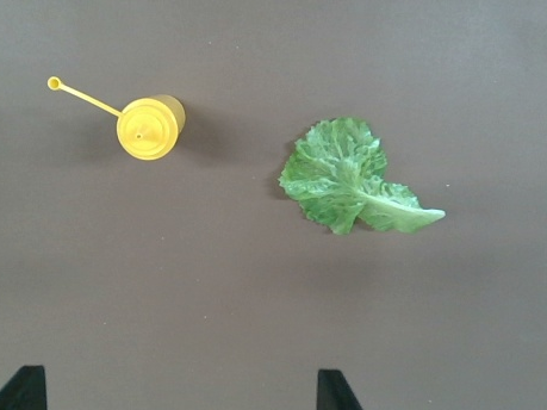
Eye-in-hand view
If a person has spotted the green lettuce leaf, is looking leftward in the picture the right advice for finding the yellow squeeze bottle at <145, 125>? yes
If a vertical line is drawn on the image halfway between the green lettuce leaf and the yellow squeeze bottle at <145, 125>, is the green lettuce leaf to its left or right? right
